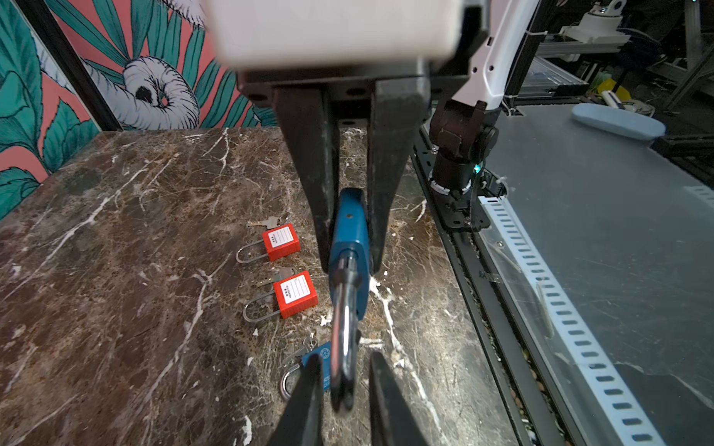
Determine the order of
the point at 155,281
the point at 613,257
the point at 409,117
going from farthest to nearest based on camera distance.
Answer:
1. the point at 613,257
2. the point at 155,281
3. the point at 409,117

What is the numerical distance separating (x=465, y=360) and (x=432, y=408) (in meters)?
0.061

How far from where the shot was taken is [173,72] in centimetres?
57.4

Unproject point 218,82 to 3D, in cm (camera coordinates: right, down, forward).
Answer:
(-33.3, -31.4, 59.7)

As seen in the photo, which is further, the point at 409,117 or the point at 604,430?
the point at 604,430

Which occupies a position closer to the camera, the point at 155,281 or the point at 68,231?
the point at 155,281

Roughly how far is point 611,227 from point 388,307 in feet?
1.237

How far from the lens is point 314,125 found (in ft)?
0.316

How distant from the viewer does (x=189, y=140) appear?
559 millimetres

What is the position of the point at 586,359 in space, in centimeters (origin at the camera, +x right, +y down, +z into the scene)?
(24.4, 13.6, 29.3)

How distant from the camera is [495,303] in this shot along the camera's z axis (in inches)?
13.19

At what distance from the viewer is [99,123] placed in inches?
23.98

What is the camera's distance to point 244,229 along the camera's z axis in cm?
39.8

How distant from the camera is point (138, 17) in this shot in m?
0.500

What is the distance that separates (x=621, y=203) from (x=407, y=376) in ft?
1.526

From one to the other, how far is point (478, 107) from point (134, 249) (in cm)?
51.8

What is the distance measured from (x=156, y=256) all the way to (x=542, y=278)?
531mm

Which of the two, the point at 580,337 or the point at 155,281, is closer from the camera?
the point at 580,337

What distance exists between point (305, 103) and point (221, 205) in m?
0.399

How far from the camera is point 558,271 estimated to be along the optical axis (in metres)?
0.364

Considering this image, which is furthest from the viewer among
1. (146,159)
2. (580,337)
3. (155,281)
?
(146,159)

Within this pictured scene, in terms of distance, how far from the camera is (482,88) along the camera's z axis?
0.336 metres

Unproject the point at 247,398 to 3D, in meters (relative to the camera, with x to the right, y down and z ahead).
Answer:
(-0.110, 0.163, 0.257)
